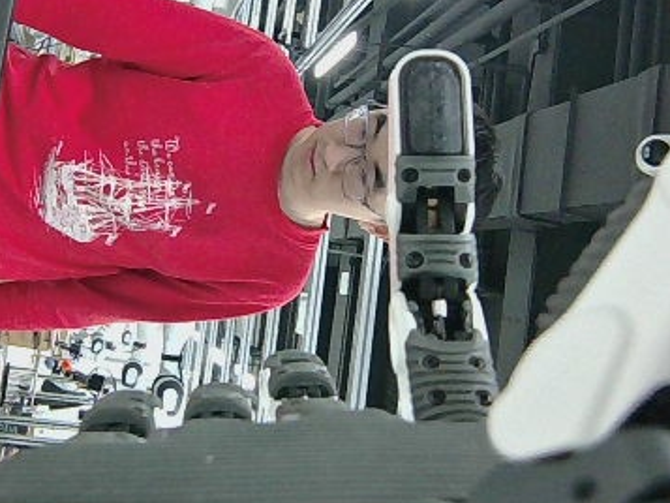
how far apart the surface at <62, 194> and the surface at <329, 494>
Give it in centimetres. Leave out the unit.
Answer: 119.2
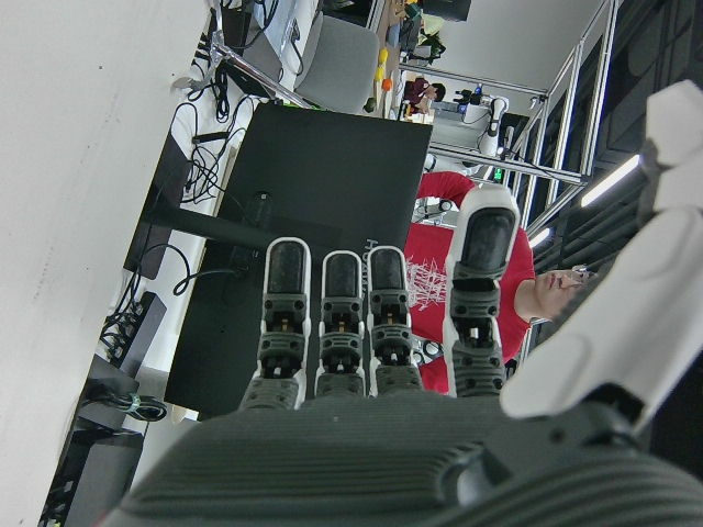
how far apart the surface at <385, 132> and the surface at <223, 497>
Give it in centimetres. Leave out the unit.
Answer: 78.0
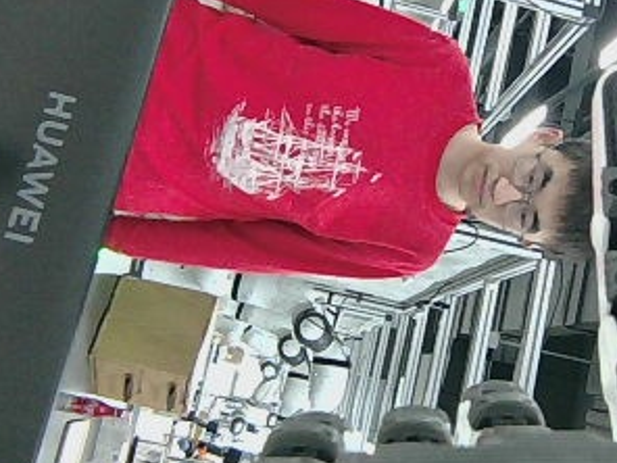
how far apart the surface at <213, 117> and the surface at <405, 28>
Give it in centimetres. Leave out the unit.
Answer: 32.1
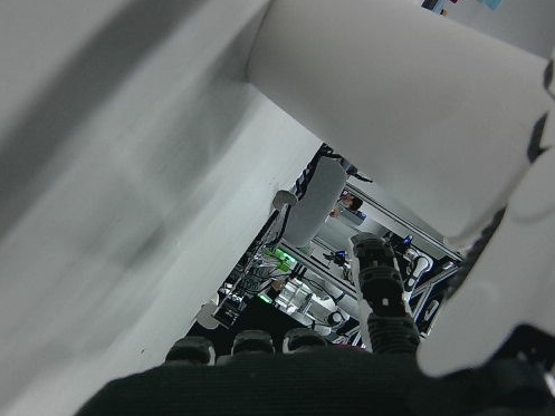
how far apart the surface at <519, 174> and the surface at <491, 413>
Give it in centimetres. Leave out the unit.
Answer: 8.5
